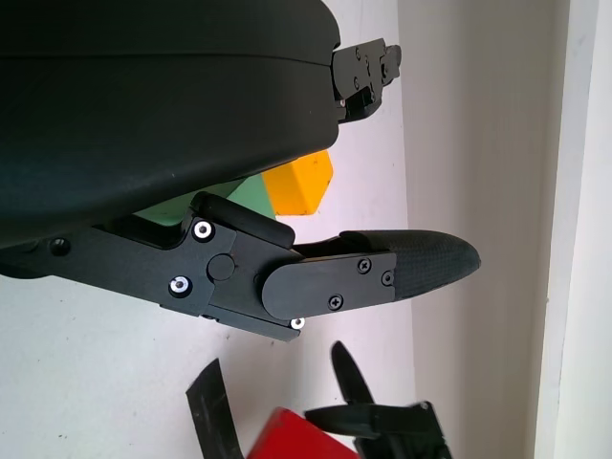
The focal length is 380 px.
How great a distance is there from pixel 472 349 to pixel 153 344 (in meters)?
0.575

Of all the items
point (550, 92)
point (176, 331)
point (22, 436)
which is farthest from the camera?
point (550, 92)

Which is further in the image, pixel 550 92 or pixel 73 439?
pixel 550 92

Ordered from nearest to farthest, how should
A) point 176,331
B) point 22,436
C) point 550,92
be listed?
point 22,436 < point 176,331 < point 550,92

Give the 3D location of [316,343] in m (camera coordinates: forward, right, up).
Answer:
(0.335, 0.009, -0.105)

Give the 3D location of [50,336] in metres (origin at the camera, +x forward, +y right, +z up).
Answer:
(0.137, -0.094, -0.041)

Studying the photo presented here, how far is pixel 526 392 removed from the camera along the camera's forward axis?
1.933 feet

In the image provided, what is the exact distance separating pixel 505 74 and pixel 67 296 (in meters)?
0.528

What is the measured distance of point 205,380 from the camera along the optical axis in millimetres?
211

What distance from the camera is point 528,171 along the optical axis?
1.607ft

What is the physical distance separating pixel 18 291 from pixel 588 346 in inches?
26.18

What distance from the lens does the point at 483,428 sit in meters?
0.651

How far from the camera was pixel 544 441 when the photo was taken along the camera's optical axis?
1.902 ft

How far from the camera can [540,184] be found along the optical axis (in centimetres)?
48.5

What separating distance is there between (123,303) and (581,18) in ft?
1.723

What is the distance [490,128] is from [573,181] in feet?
0.393

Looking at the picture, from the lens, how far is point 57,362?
140 millimetres

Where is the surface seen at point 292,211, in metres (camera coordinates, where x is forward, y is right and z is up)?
(0.253, -0.009, 0.010)

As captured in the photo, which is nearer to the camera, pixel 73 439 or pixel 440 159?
pixel 73 439

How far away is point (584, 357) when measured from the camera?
1.765 feet

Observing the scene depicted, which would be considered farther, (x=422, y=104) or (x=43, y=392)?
(x=422, y=104)

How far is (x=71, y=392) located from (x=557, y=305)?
0.572 m

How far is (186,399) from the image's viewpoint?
199mm
